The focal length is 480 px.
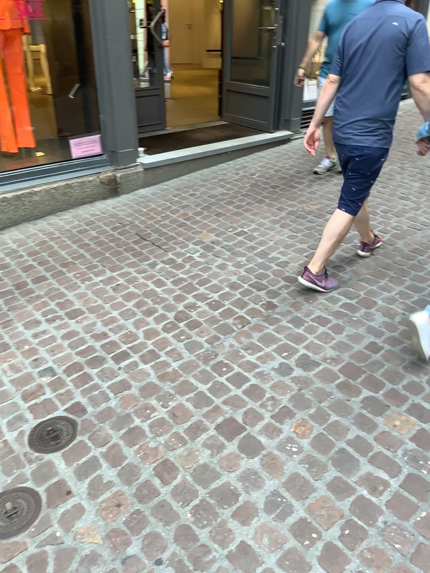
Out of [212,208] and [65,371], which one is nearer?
[65,371]

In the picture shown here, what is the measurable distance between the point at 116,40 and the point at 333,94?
2.08 m

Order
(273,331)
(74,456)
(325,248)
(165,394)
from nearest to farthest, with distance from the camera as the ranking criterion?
1. (74,456)
2. (165,394)
3. (273,331)
4. (325,248)

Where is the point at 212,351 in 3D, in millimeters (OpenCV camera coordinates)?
(-7, 362, 2422)

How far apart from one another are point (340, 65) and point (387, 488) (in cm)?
205

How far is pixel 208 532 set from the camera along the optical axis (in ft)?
5.20

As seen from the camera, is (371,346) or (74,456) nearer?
(74,456)

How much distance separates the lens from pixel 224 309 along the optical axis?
274cm

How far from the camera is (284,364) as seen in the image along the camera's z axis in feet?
7.56

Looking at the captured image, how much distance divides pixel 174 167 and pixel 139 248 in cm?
148

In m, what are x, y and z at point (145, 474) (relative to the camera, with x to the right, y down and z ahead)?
(-0.26, 0.73, 1.79)

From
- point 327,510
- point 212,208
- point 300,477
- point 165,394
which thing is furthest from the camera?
point 212,208

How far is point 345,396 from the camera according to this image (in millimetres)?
2098

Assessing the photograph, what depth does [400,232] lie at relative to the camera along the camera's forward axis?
11.4 feet

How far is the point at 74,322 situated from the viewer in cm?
267

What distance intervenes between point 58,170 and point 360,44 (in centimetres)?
260

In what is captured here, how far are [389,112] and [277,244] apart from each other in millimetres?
1193

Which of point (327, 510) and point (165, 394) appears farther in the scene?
point (165, 394)

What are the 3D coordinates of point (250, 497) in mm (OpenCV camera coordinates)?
(130, 769, 1689)

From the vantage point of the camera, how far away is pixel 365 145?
2.50 m

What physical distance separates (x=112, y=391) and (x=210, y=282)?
3.41 feet

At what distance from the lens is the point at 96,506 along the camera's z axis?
5.55ft

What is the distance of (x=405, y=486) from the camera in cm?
170
